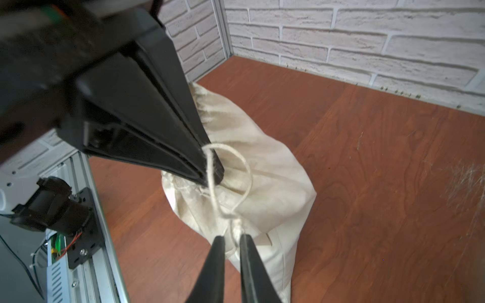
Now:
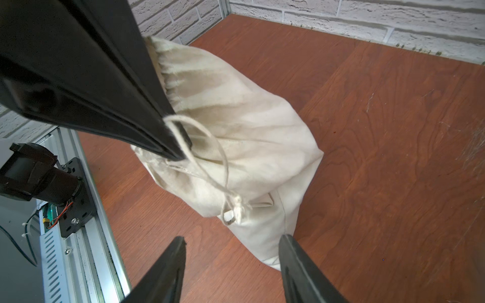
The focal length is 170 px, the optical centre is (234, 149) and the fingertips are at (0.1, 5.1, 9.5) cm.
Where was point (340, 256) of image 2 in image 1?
[340, 292]
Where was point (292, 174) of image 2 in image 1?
[296, 211]
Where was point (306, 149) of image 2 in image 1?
[305, 188]
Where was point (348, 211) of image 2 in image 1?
[344, 246]
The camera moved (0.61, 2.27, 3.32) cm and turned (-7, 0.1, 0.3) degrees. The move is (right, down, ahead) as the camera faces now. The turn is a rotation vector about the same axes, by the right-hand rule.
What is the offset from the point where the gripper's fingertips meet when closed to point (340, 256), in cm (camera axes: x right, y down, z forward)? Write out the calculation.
Match in image 1: (340, 292)
Lens distortion: small
Without the rotation = (340, 292) rotated by (7, -0.1, -0.3) degrees = (331, 259)
Shift in x = 331 - 340 = -9 px, too small to triangulate
Estimated depth: about 23.2 cm
Right of the camera: about 14.6 cm
Down from the camera: about 13.8 cm
Offset = (right, down, depth) - fingertips = (14.6, 13.8, 23.2) - (0.1, 5.1, 9.5) = (14.5, 8.7, 13.7) cm
Between the fingers? no
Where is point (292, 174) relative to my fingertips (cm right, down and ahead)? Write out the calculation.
Match in image 1: (296, 211)
Lens distortion: small, but non-square pixels can throw off triangulation
Estimated depth: about 13.9 cm
Right of the camera = (x - centre x) * depth / focal length = (292 - 234) * 13.9 / 170 = 4.7 cm
Down from the camera = (y - centre y) * depth / focal length = (174 - 149) * 13.9 / 170 = 2.0 cm
Offset = (right, down, depth) - fingertips = (4.7, 2.0, 13.9) - (0.1, 5.1, 9.5) = (4.6, -3.1, 4.4) cm
Between the fingers? no
